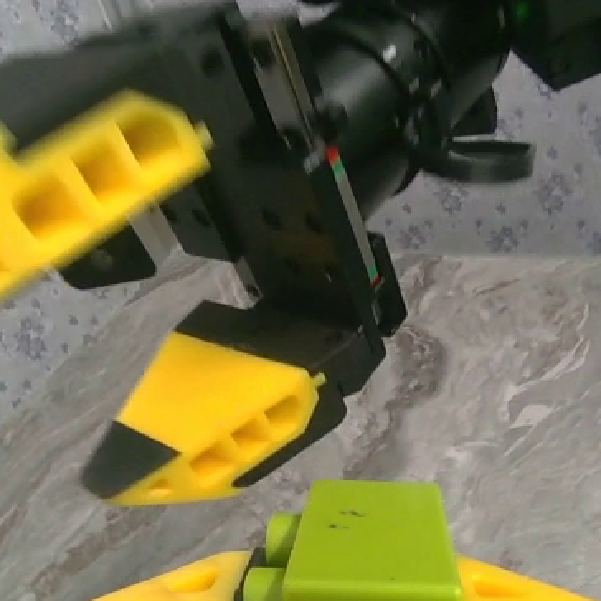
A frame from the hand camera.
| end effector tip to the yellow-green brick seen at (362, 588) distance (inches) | 1.0 |
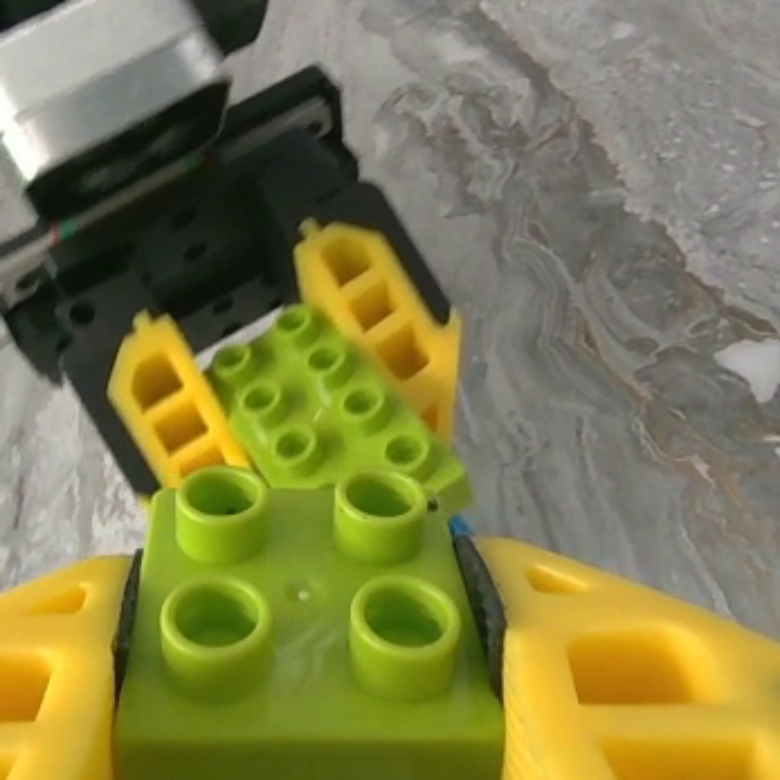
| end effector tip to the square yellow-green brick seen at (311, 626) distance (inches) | 0.7 |
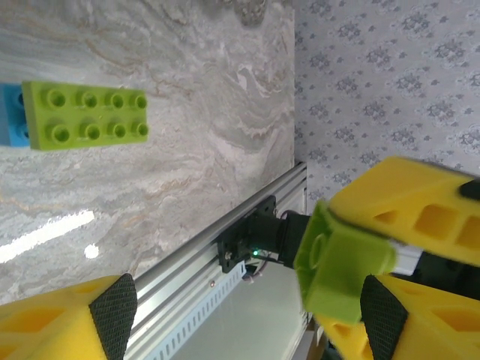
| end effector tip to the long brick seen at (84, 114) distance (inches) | 4.7 |
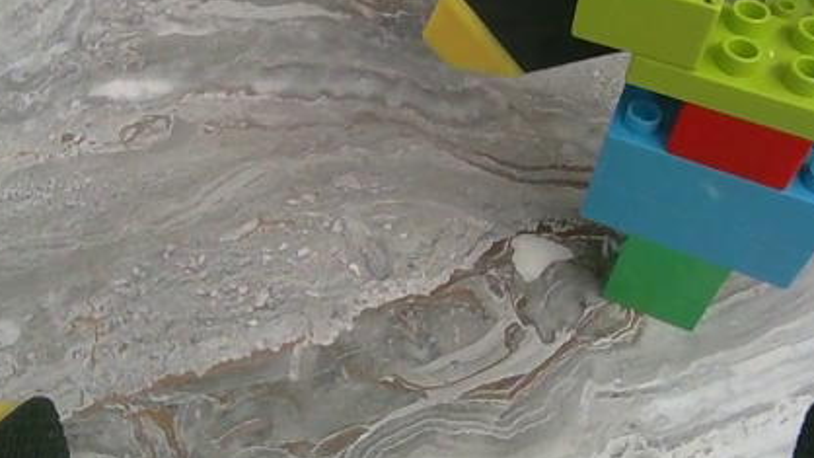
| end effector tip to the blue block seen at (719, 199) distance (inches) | 5.4 |
